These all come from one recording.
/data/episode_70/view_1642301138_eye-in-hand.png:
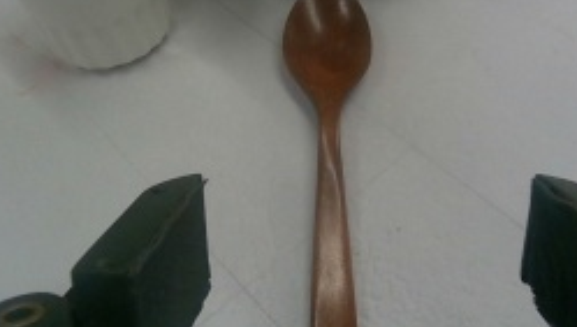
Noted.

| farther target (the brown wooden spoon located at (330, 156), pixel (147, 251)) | the brown wooden spoon located at (330, 156) |
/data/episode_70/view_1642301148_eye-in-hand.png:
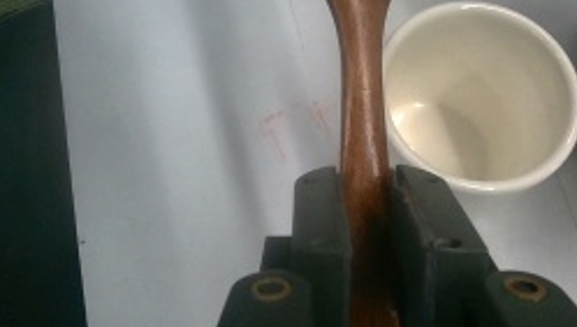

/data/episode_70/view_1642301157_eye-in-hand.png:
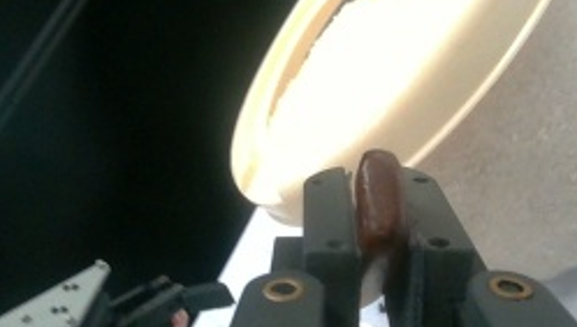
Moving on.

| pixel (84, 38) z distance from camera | 116.0 cm |
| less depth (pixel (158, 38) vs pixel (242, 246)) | pixel (242, 246) |
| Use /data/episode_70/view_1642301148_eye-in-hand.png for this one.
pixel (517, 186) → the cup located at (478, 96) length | 6.5 cm |
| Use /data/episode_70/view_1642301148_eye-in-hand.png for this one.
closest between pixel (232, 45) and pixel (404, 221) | pixel (404, 221) |
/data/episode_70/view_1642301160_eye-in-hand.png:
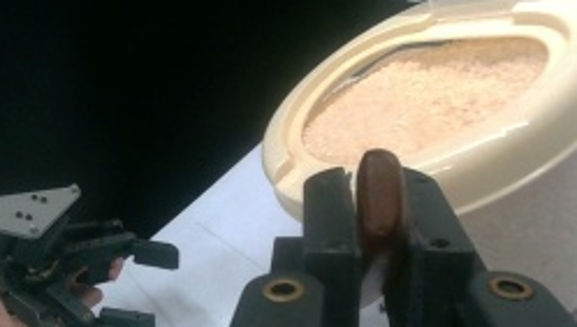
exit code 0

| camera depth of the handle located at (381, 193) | 8.8 cm |
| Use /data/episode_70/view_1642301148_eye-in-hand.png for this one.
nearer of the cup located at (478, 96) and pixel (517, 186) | pixel (517, 186) |
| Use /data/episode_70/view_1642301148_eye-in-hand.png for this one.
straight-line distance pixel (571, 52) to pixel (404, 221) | 19.4 cm |
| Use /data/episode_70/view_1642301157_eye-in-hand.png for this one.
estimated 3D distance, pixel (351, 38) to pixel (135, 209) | 103.2 cm |
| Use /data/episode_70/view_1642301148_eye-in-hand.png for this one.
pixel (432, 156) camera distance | 20.8 cm |
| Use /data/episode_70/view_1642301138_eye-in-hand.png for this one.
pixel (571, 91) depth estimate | 22.4 cm |
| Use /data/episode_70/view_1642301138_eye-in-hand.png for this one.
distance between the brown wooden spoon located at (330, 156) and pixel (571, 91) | 11.8 cm |
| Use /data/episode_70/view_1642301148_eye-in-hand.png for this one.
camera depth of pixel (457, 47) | 17.3 cm |
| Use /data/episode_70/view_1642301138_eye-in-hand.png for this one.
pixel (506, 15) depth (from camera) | 25.6 cm |
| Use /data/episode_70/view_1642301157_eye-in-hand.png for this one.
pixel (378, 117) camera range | 15.8 cm |
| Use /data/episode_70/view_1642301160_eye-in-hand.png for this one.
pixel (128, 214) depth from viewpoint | 127.6 cm |
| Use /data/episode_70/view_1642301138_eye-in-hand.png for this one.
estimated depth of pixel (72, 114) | 23.8 cm |
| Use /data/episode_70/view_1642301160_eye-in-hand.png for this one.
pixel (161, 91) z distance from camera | 127.4 cm |
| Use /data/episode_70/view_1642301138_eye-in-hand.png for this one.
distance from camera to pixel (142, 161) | 21.9 cm |
